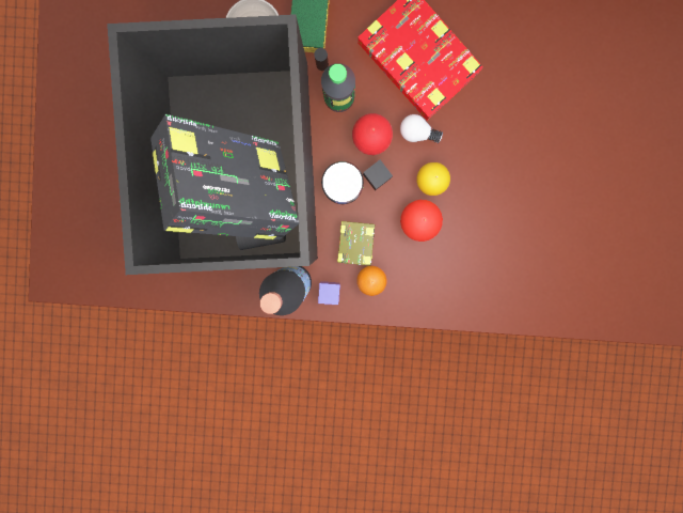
**Question:** I'm trying to figure out how much farther back the bottle near (338,87) is than the box near (221,181). Any idea? (in millimetres) Answer in JSON.
**Answer:** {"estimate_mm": 150}

**Question:** Using depth, how far is the bottle near (338,87) from the book near (419,55)? (in millimetres) Answer in JSON.
**Answer:** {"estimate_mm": 207}

**Question:** How far into the scene is the book near (419,55), counting from the camera? (in millimetres) Answer in JSON.
**Answer:** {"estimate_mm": 943}

**Question:** What's the distance from my viewpoint to the can near (343,183)? (in millimetres) Answer in JSON.
**Answer:** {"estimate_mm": 952}

**Question:** Camera distance of the point at (418,74)? (in millimetres) Answer in JSON.
**Answer:** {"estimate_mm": 945}

**Question:** Say the depth of the point at (19,322). (in millimetres) Answer in JSON.
**Answer:** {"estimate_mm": 1816}

